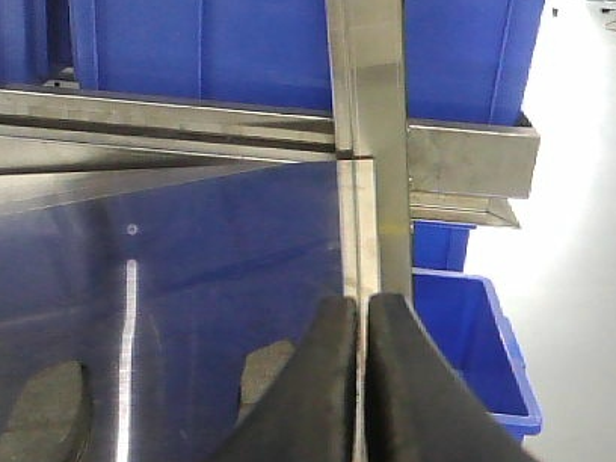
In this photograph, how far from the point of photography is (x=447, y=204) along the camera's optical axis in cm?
78.1

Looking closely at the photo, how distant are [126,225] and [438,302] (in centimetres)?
85.8

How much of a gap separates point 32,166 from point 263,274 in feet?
1.052

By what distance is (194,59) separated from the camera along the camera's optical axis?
0.729 metres

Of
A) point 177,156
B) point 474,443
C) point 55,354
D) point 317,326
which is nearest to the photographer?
point 474,443

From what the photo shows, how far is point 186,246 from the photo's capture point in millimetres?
542

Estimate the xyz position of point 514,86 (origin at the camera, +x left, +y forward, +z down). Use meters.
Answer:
(-0.208, 0.735, -0.145)

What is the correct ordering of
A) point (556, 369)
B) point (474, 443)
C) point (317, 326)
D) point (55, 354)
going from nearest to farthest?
point (474, 443), point (317, 326), point (55, 354), point (556, 369)

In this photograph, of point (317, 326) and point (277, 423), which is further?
point (317, 326)

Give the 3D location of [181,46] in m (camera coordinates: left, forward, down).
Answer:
(0.121, 0.723, -0.179)

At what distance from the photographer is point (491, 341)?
1.244m

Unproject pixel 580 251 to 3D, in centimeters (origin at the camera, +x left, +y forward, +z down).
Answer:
(-81.1, 219.5, 6.2)

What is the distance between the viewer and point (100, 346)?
0.437 meters

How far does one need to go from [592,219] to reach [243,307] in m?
2.115

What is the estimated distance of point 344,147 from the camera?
65.9 centimetres

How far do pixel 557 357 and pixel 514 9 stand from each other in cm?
126.4

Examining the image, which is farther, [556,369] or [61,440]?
[556,369]

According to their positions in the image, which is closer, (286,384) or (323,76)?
(286,384)

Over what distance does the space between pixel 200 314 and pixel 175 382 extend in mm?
64

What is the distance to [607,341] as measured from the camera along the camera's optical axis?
181.8 cm

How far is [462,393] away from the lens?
0.088 meters

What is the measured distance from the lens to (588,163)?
2723 mm

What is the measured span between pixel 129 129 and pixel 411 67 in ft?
0.910
